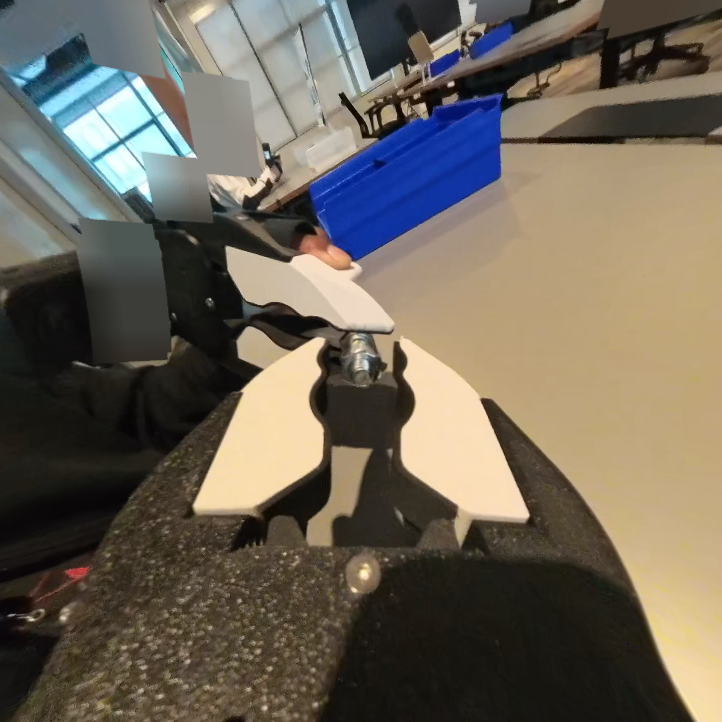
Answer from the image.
As far as I can tell, the blue bin located at 410,183 is 17.6 inches from the camera.
As far as I can tell, the silver bolt located at 361,376 is 4.8 inches from the camera.
As far as I can tell, the point at 173,23 is 164.6 inches from the camera.
As far as I can tell, the point at 616,261 is 10.2 inches from the camera.
As far as I can tell, the beige table located at 566,273 is 10.8 inches from the camera.
As far as I can tell, the silver nut located at 361,351 is 5.0 inches from the camera.
